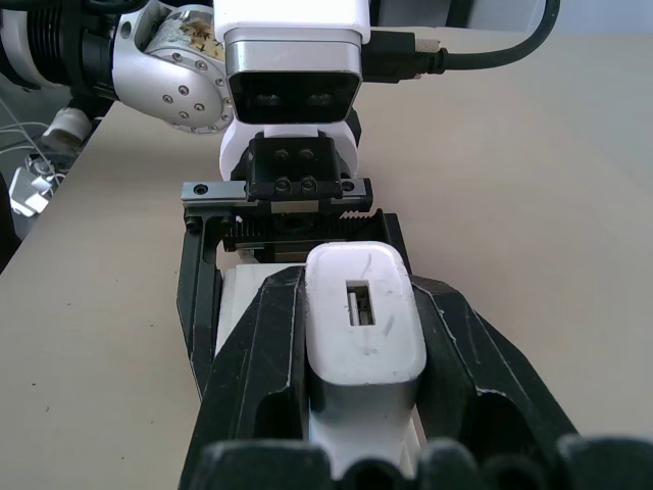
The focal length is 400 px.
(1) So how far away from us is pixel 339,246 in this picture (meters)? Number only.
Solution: 0.10
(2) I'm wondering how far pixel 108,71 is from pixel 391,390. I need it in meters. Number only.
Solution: 0.24
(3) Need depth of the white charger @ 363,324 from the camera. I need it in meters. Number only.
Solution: 0.08
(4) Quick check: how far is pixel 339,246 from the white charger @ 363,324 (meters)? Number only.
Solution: 0.02
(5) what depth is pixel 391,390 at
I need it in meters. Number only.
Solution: 0.07
